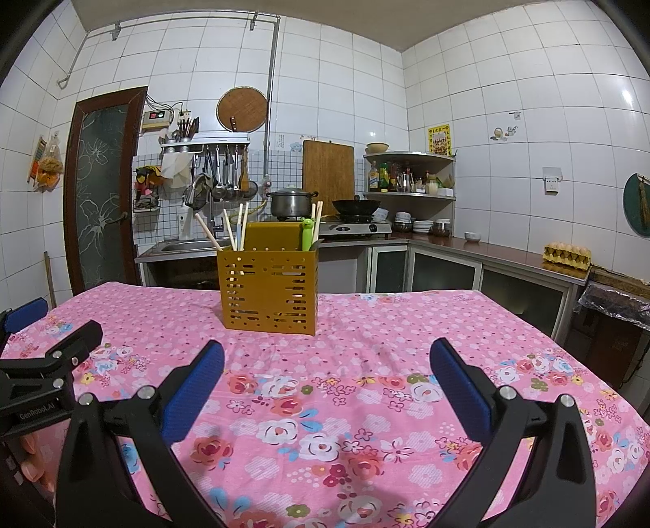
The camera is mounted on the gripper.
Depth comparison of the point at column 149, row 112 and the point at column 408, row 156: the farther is the point at column 408, row 156.
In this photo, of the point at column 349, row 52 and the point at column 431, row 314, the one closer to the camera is the point at column 431, row 314.
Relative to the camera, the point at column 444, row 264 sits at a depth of 1.29 m.
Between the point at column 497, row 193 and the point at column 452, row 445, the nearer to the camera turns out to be the point at column 452, row 445.
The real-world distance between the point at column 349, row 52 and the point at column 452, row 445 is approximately 2.54 m.
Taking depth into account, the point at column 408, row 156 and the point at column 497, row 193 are 0.74 m apart.
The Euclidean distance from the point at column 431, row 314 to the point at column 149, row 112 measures 1.87 m.
